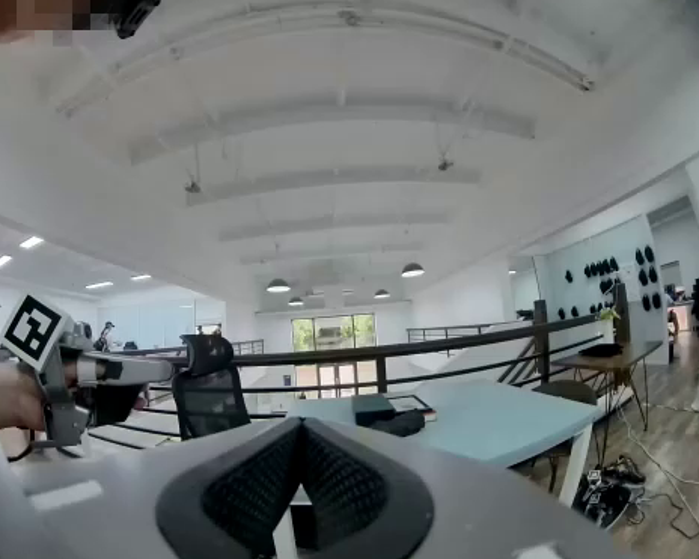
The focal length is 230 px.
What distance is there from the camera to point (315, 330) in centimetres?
692.3

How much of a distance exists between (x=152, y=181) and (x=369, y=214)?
4.31 m

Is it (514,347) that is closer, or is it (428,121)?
(428,121)

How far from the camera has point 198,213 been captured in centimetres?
386.7

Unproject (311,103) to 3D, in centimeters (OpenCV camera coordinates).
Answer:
(-37.4, -214.8, 240.3)

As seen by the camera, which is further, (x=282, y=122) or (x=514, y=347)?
(x=514, y=347)

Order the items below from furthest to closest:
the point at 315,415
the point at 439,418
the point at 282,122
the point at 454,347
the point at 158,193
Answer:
the point at 158,193 > the point at 282,122 > the point at 454,347 > the point at 315,415 > the point at 439,418

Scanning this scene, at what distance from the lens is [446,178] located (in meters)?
4.11

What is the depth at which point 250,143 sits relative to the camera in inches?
111.02

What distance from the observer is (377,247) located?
6356 mm

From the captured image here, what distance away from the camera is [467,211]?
497.5cm

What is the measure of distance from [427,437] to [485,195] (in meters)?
5.01

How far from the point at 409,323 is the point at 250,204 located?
19.276 feet

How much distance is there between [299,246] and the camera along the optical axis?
19.265 ft

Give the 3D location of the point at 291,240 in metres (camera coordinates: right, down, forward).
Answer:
(-1.422, -1.001, 5.521)

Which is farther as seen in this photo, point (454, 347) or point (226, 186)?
point (226, 186)

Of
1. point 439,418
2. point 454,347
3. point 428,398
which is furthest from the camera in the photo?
point 454,347

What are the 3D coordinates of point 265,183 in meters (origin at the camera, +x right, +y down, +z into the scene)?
(-1.415, -1.741, 3.709)

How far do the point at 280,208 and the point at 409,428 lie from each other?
4.58m

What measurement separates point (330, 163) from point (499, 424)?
387.4cm

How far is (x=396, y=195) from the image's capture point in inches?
180.01

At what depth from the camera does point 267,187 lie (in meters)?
3.72

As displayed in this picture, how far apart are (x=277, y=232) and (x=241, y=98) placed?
3.06 metres
